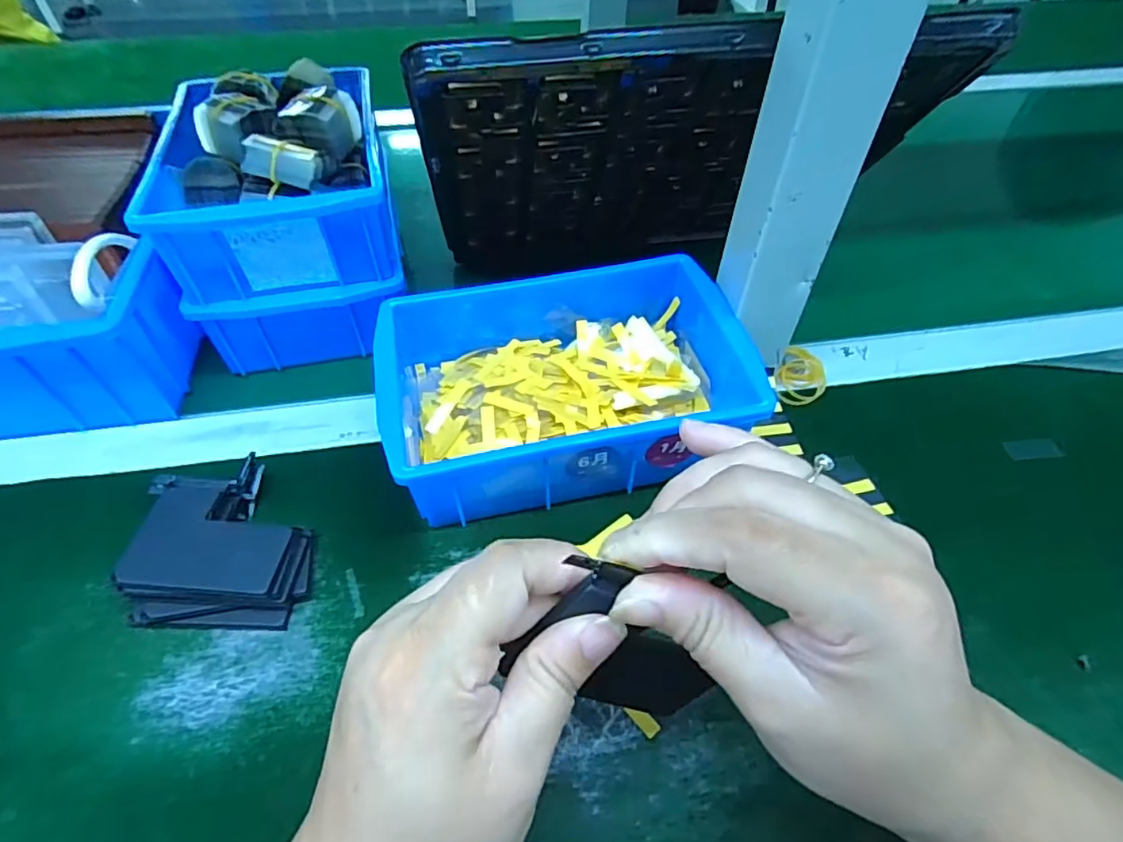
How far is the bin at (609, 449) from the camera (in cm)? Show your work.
Edge pixels: (377, 427), (759, 351)
Real span ≈ 23.2 cm
Span in the image = sqrt((759 - 377)^2 + (427 - 351)^2) = 389 px
Focal length ≈ 590 px
Distance from the camera = focal length * real span / span in the image = 590 * 23.2 / 389 = 35.2 cm
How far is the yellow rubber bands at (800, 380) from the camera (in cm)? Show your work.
Edge pixels: (799, 346), (799, 406)
Real span ≈ 4.0 cm
Span in the image = 406 - 346 = 60 px
Distance from the camera = focal length * real span / span in the image = 590 * 4.0 / 60 = 39.3 cm
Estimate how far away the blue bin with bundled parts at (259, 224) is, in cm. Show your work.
Edge pixels: (123, 217), (394, 217)
Real span ≈ 17.8 cm
Span in the image = 394 - 123 = 271 px
Distance from the camera = focal length * real span / span in the image = 590 * 17.8 / 271 = 38.8 cm
